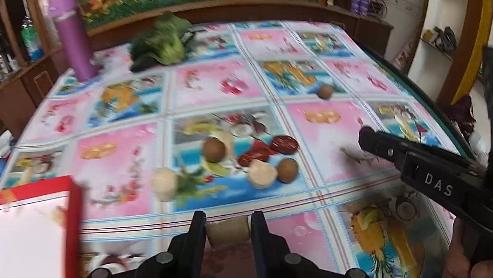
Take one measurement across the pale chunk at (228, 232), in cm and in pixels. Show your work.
Real span ≈ 1.5 cm
Edge pixels: (226, 219), (231, 245)
Span in pixels = √((231 − 226)² + (245 − 219)²) = 26 px
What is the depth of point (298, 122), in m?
0.251
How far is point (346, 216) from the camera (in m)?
0.170
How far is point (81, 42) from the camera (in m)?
0.324
